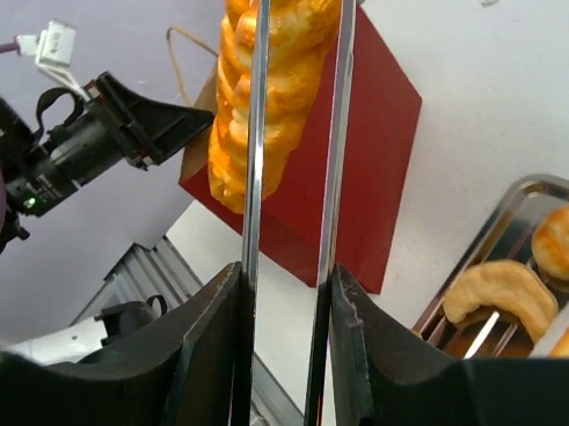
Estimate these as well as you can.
Report the depth value at pixel <515, 120>. (in mm)
582 millimetres
What's the range from the camera to pixel <78, 148>? (in mm)
445 millimetres
Could you estimate how much farther pixel <456, 51> is from the camera than pixel <106, 94>? (in mm)
262 millimetres
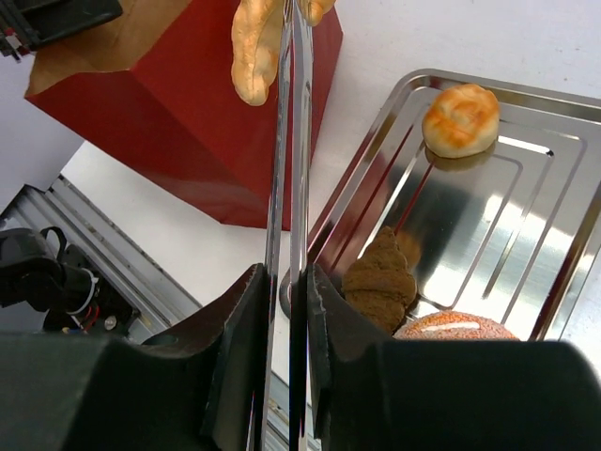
Report the depth value at pixel <515, 176>. (in mm)
382 millimetres
What's the range from the camera to pixel <89, 134>? (in mm)
313 millimetres
Could you estimate how much farther pixel <6, 134> is from the camera than pixel <504, 301>? (in mm)
288 millimetres
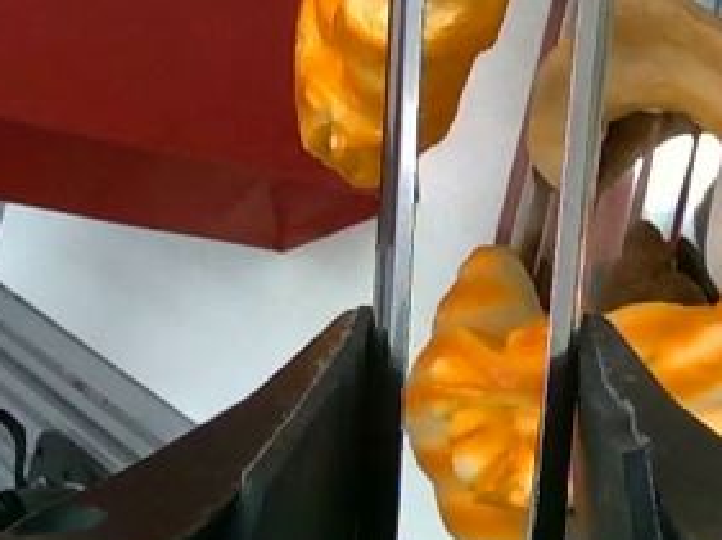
Report the depth value at pixel <355, 3>. (in mm)
196 millimetres
What's the range from the camera to pixel <137, 507>? (in mm)
80 millimetres
Could you estimate how much farther pixel <283, 307> is from the camera than pixel <605, 171>? (in mm)
155 millimetres
